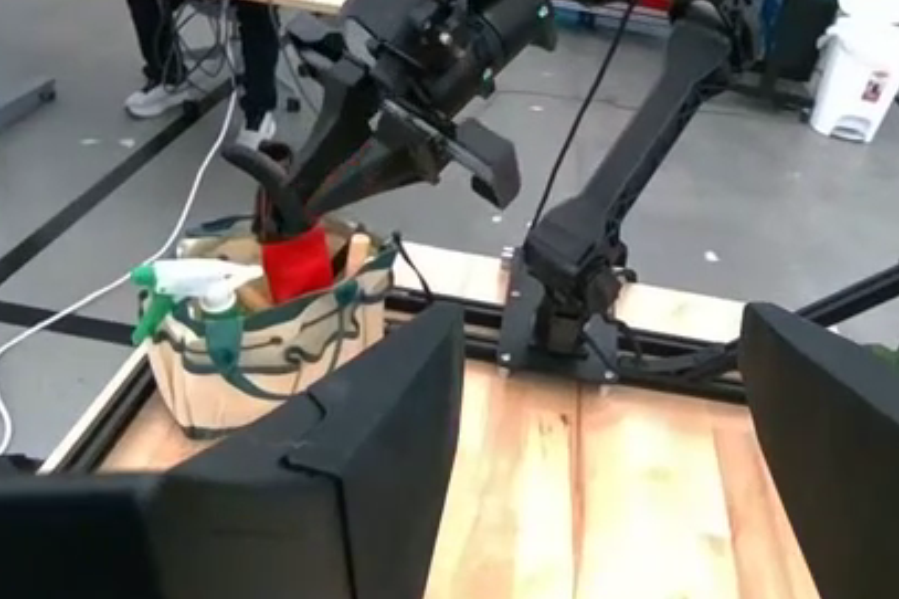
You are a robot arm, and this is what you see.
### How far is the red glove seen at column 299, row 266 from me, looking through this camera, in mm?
600 millimeters

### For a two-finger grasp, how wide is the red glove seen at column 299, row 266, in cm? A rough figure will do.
5 centimeters

